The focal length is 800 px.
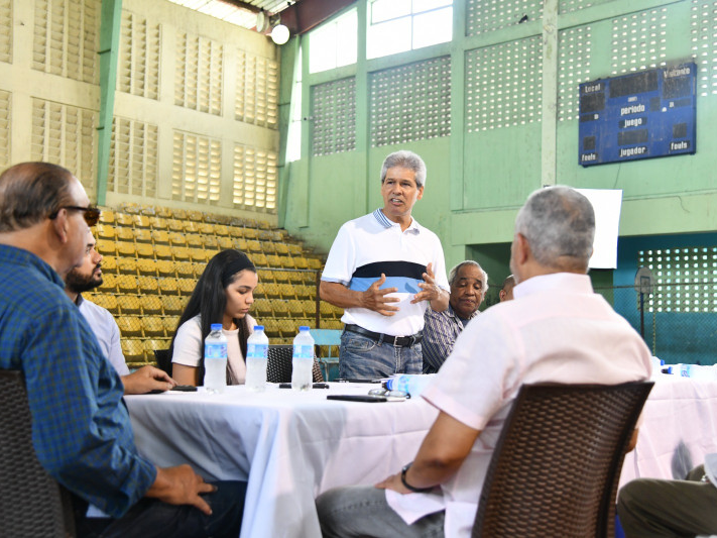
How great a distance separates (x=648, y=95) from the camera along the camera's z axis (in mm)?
9948

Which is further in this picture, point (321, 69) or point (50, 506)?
point (321, 69)

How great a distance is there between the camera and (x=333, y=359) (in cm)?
914

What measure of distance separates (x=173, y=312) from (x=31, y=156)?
310cm

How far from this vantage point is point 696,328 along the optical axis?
1007 centimetres

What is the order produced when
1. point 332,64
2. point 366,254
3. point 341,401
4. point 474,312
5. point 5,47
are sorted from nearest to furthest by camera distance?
point 341,401 < point 366,254 < point 474,312 < point 5,47 < point 332,64

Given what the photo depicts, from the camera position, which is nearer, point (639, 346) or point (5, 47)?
point (639, 346)

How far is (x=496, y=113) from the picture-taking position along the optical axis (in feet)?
37.5

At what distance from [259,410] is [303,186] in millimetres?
11921

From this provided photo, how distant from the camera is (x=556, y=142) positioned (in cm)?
1083

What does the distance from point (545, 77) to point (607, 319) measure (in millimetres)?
9867

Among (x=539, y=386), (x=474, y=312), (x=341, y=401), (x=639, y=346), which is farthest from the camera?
(x=474, y=312)

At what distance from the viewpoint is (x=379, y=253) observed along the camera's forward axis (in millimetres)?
3385

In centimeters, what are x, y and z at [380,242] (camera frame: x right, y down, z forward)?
(9, -11, 340)

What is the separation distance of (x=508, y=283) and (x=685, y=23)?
7.29 m

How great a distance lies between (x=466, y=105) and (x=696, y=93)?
10.6ft

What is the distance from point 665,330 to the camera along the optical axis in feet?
33.9

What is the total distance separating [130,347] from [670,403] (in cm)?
690

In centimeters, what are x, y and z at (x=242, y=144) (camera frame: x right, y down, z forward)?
(-195, -209, 1336)

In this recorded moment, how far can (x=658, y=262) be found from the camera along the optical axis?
419 inches

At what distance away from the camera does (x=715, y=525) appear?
2107 mm

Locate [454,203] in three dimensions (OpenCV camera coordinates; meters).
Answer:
(1.41, -0.97, 11.76)

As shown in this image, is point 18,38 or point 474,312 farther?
point 18,38
